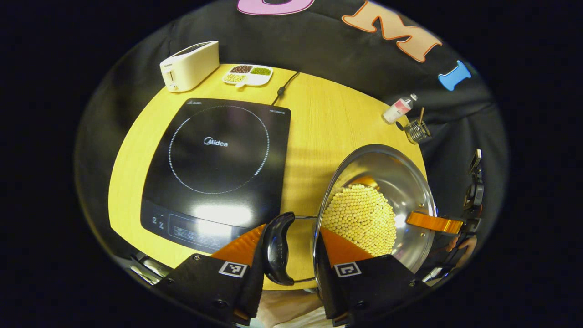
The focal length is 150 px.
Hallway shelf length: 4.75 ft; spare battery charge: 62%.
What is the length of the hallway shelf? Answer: 4.75 ft
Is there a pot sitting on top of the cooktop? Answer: No, nothing is sitting on the cooktop.
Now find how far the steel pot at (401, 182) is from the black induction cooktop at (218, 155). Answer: about 32.6 centimetres
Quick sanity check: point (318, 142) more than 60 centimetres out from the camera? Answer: nope
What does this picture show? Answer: A fisheye view from a gripper shows a wooden table with a black Midea cooktop, a white toaster, a sectioned tray, and a shiny metal pot holding small pale yellow pieces.
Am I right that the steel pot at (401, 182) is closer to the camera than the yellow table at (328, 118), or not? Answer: yep
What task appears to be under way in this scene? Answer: The gripper seems to be handling a metal pot of small yellow pieces, perhaps for a cooking task.
